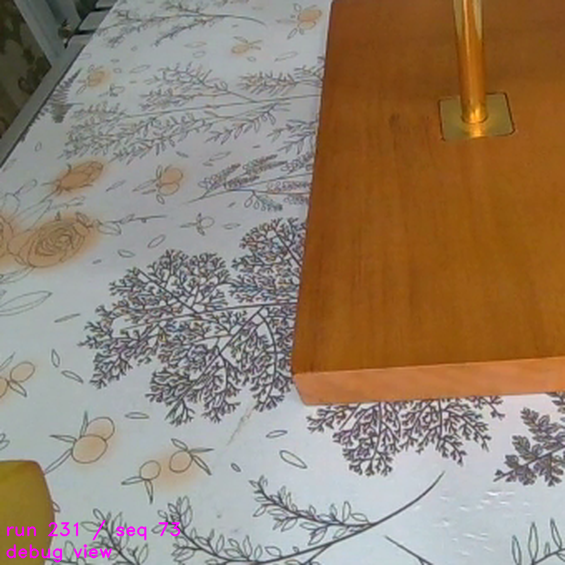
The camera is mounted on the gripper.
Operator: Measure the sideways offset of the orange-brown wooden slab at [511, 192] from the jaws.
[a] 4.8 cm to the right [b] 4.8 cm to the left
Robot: a
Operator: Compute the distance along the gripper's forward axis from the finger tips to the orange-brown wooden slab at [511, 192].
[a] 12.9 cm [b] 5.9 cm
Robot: a
